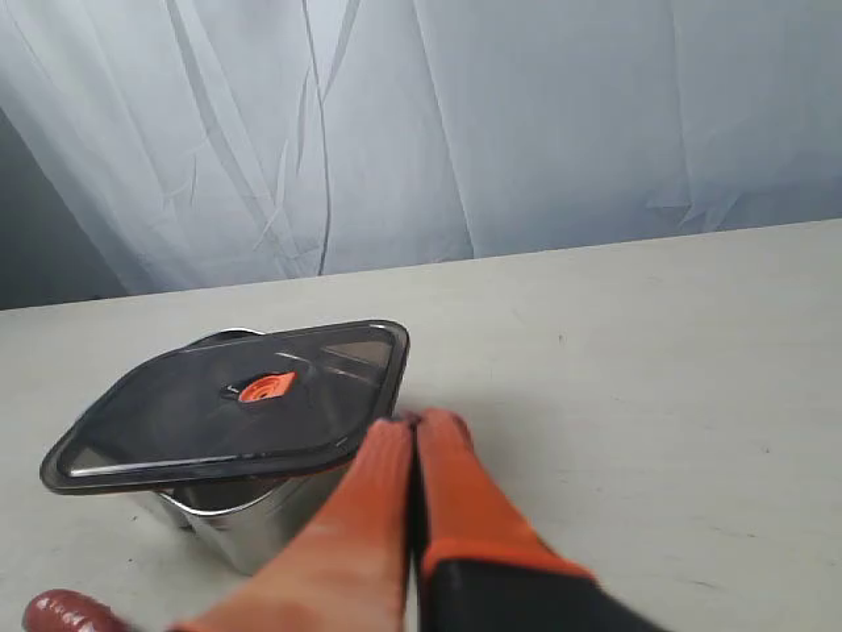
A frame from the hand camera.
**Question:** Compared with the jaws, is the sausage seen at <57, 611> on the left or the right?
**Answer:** Left.

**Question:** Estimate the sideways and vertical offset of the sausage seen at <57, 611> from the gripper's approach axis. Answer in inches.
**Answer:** 8.2 inches left, then 9.4 inches down.

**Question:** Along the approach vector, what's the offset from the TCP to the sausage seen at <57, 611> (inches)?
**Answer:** 7.6 inches.

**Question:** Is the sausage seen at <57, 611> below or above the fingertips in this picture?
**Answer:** Below.

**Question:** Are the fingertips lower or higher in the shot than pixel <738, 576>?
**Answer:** Higher.

